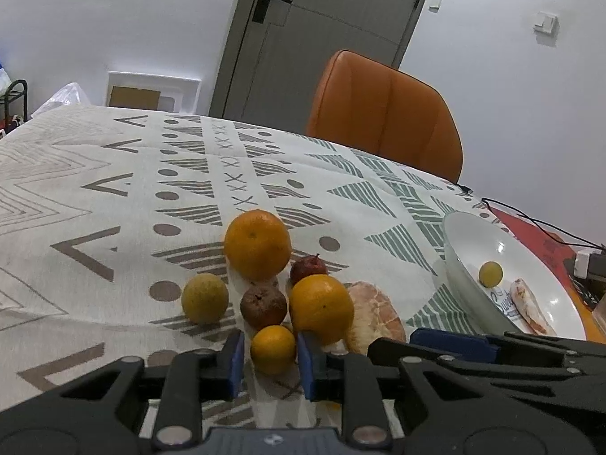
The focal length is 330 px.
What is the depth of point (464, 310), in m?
0.255
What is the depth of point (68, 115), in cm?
34.6
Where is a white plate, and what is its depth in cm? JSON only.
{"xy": [473, 241], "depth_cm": 32.5}
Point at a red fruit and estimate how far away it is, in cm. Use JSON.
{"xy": [309, 265], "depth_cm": 21.4}
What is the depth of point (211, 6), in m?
1.198
